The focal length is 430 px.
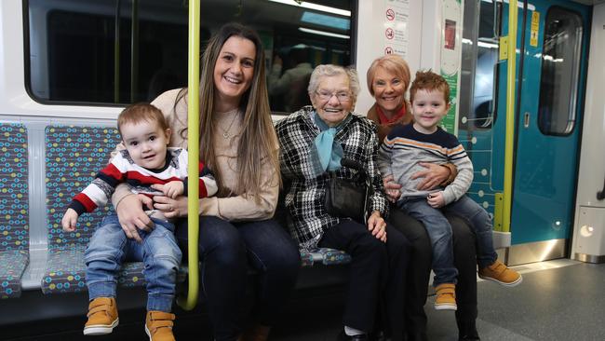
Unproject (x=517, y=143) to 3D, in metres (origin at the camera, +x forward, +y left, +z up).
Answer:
(3.90, -1.94, 0.24)

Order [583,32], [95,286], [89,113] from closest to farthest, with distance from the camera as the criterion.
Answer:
[95,286]
[89,113]
[583,32]

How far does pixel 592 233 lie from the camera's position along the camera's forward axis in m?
4.19

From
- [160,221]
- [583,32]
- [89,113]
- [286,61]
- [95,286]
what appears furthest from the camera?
[583,32]

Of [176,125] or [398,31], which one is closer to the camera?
[176,125]

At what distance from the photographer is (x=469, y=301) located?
82.7 inches

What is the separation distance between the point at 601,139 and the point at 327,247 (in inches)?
142

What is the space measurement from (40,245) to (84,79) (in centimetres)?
84

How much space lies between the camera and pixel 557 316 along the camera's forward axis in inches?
107

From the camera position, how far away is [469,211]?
2256mm

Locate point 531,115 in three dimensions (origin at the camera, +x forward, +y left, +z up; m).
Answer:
(4.02, -2.14, 0.51)

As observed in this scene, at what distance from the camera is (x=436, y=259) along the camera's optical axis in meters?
2.05

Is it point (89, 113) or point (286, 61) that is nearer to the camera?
point (89, 113)

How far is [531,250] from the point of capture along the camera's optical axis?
163 inches

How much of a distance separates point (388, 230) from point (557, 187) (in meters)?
3.05

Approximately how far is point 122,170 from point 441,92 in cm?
156

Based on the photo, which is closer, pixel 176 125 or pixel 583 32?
pixel 176 125

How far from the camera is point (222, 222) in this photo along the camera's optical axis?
5.80 feet

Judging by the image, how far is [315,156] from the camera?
212cm

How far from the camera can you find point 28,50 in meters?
2.06

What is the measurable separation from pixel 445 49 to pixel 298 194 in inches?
67.2

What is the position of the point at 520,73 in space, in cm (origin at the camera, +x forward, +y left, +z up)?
(387, -196, 88)

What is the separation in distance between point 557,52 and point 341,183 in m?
3.29
